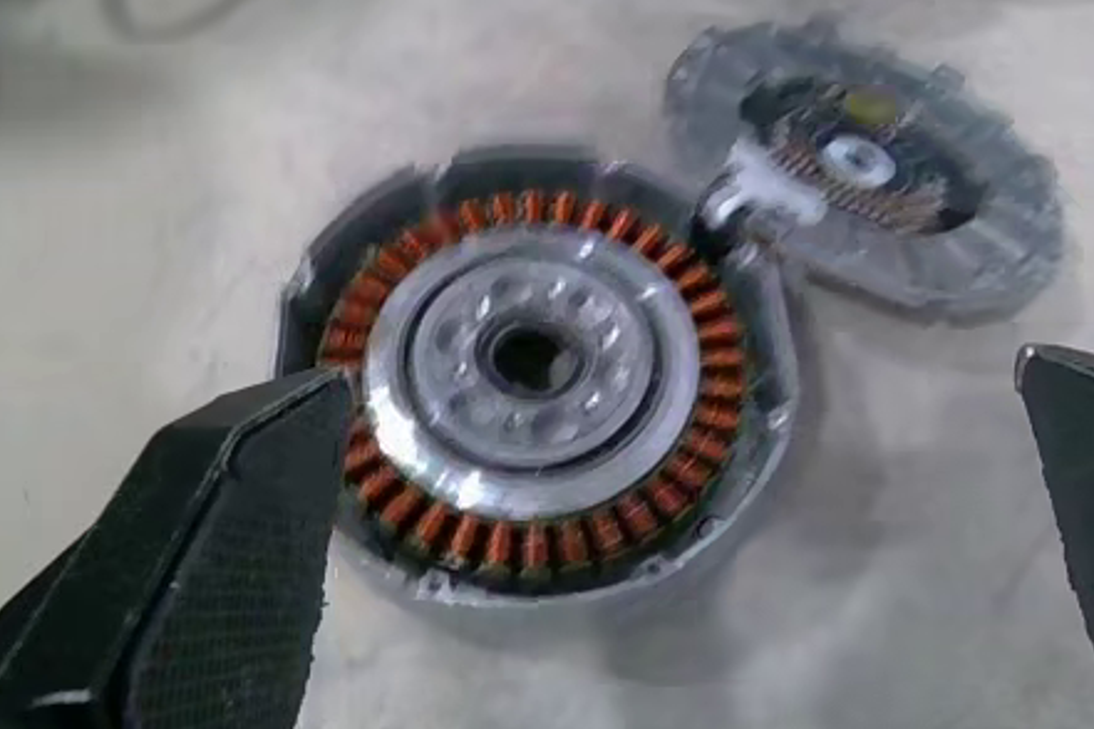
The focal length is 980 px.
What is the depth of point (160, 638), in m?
0.061
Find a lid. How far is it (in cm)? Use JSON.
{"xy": [857, 154], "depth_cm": 22.3}
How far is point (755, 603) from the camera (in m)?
0.178
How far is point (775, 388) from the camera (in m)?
0.182
